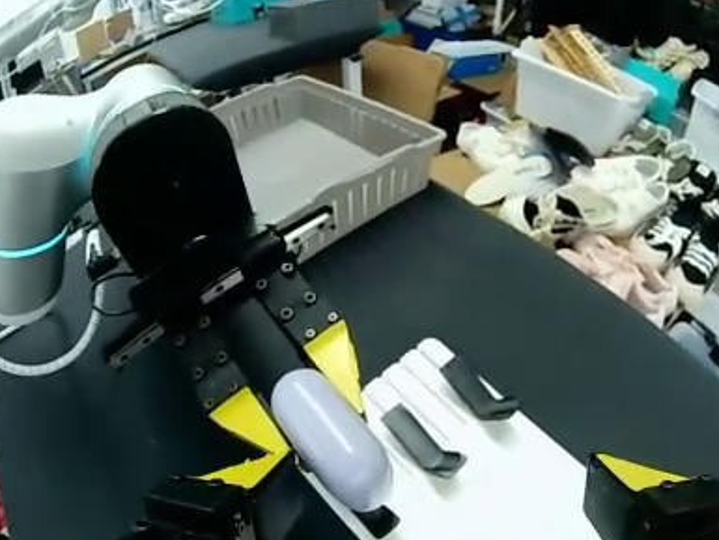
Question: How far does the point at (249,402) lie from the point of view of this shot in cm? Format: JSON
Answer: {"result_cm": 13.6}

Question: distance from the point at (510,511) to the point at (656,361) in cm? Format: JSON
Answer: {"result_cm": 21.6}

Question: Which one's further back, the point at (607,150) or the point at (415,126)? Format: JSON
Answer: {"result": "point at (607,150)"}

